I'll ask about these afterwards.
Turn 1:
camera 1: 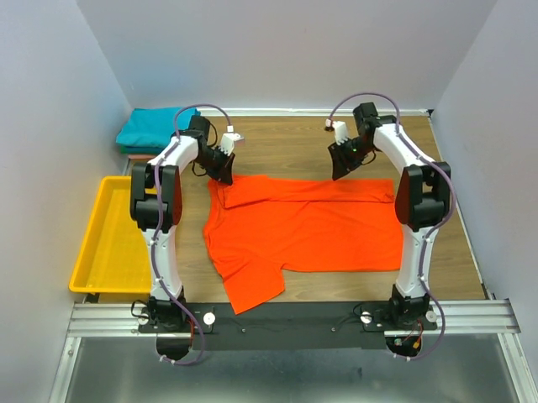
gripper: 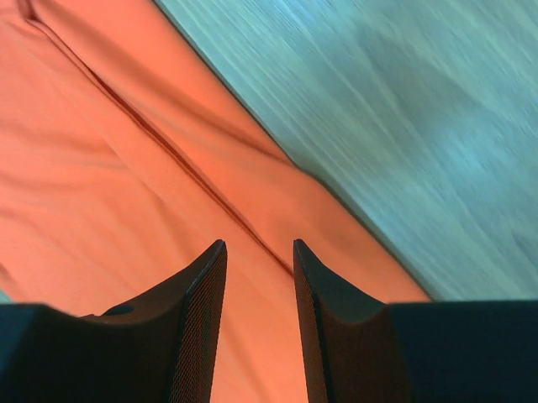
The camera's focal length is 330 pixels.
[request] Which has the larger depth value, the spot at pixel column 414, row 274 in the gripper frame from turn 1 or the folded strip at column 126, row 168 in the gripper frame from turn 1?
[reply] The folded strip at column 126, row 168 in the gripper frame from turn 1.
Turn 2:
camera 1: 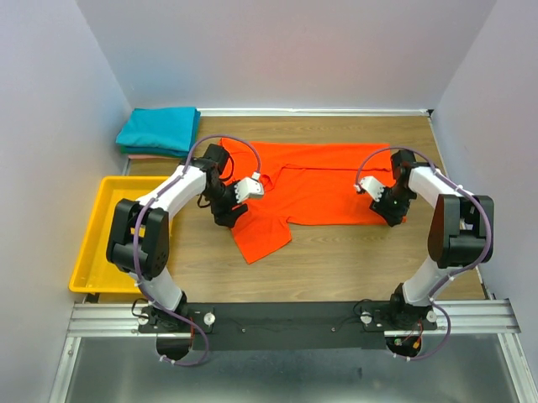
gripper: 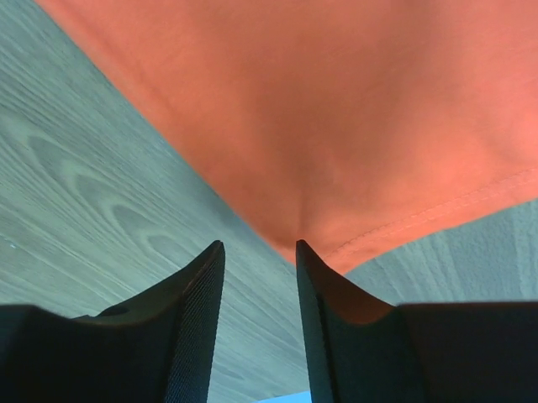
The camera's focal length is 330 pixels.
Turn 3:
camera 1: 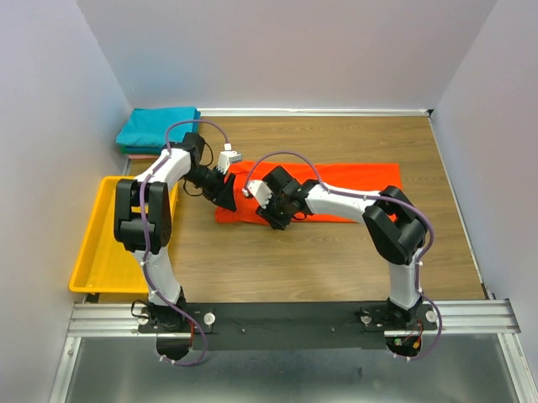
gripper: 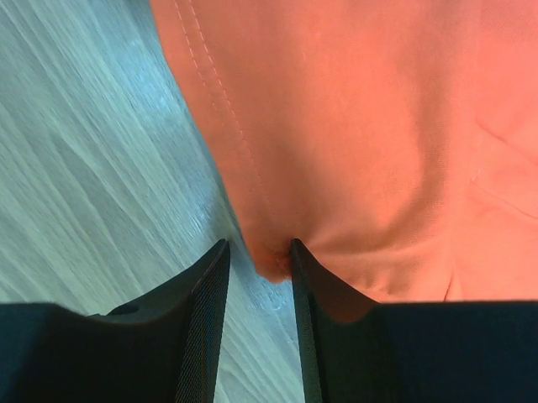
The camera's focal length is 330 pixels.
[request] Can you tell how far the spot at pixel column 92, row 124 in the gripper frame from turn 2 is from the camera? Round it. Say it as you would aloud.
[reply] Twelve centimetres.
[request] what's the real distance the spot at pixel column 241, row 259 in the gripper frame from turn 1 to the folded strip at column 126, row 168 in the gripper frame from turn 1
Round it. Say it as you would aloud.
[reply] Ten centimetres.
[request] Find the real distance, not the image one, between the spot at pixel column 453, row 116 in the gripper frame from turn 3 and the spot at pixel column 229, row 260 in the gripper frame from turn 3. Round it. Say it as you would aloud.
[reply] Ten centimetres.
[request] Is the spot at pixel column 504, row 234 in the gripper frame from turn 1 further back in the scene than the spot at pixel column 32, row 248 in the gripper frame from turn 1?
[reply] Nope.
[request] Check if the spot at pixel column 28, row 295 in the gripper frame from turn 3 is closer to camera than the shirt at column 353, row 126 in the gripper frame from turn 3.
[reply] Nope.
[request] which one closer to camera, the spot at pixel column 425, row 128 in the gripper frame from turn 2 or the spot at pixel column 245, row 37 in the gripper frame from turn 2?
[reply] The spot at pixel column 245, row 37 in the gripper frame from turn 2.
